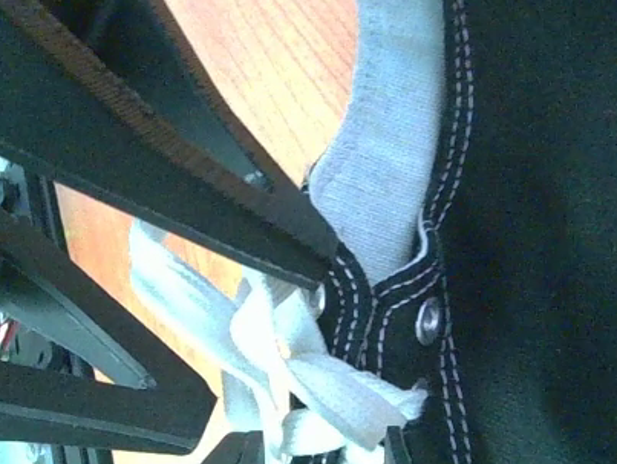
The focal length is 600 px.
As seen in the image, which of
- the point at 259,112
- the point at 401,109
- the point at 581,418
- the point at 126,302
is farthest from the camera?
the point at 126,302

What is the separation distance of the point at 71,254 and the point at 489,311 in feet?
1.022

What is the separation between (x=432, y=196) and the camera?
0.426 ft

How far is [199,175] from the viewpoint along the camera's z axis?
8.4cm

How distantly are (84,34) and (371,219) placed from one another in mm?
66

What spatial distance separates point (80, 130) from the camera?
0.075 m

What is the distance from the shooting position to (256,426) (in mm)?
117

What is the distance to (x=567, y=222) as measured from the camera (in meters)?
0.109

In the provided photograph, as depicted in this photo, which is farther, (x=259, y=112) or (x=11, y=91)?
(x=259, y=112)

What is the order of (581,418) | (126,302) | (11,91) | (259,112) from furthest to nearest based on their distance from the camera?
(126,302)
(259,112)
(581,418)
(11,91)

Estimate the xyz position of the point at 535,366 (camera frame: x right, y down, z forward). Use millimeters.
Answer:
(43, 25, 112)

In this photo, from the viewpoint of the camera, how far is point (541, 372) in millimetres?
111

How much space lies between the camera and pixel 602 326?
0.343ft

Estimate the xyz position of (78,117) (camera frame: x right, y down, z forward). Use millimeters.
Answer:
(-28, -14, 75)

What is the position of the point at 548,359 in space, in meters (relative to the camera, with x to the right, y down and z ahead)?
(0.045, 0.024, 0.110)

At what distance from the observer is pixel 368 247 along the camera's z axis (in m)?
0.124

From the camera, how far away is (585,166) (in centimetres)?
10.8

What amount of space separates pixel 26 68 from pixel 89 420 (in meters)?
0.063

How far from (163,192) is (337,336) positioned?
0.047 metres

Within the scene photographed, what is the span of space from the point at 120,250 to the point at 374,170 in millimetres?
222

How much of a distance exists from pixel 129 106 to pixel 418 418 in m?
0.080

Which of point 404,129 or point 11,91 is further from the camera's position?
point 404,129
